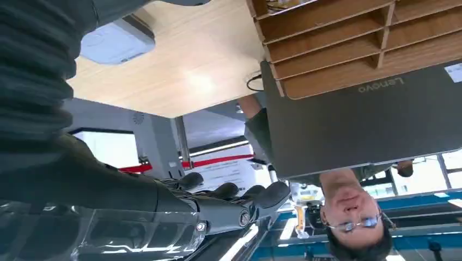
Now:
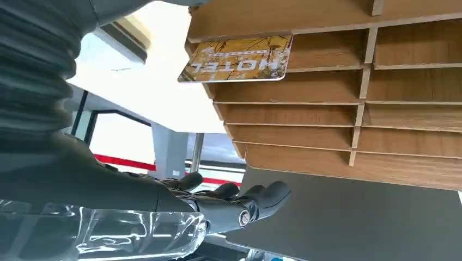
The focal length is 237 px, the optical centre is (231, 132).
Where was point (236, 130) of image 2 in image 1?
[281, 67]
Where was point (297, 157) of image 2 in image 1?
[332, 76]
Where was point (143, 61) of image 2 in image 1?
[153, 41]
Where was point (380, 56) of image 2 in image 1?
out of view
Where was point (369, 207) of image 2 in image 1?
[386, 107]
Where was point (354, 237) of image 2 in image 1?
[383, 134]
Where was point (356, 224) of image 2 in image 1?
[380, 124]
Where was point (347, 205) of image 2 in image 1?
[368, 113]
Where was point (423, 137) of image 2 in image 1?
[435, 20]
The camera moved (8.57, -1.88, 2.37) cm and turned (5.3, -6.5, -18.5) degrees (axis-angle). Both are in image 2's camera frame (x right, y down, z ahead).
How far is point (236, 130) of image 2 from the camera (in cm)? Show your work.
In image 1: (281, 67)
Lens distortion: small
Corrected for the turn = (281, 67) rotated by (-5.3, 6.5, 18.5) degrees = (323, 112)
Disparity in x = 323 − 236 = 87 px
Pixels from centre = 323 − 231 = 92 px
Depth = (focal length × move right − pixels from centre × move ahead) / disparity = (237 × 8.57 − 92 × 2.37) / 87 = (2031.09 − 218.04) / 87 = 1813.05 / 87 = 20.8 cm
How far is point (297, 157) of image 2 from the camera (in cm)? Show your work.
In image 1: (332, 76)
Lens distortion: small
Corrected for the turn = (332, 76) rotated by (-5.3, 6.5, 18.5) degrees = (374, 137)
Disparity in x = 374 − 297 = 77 px
Pixels from centre = 374 − 231 = 143 px
Depth = (focal length × move right − pixels from centre × move ahead) / disparity = (237 × 8.57 − 143 × 2.37) / 77 = (2031.09 − 338.91) / 77 = 1692.18 / 77 = 22.0 cm
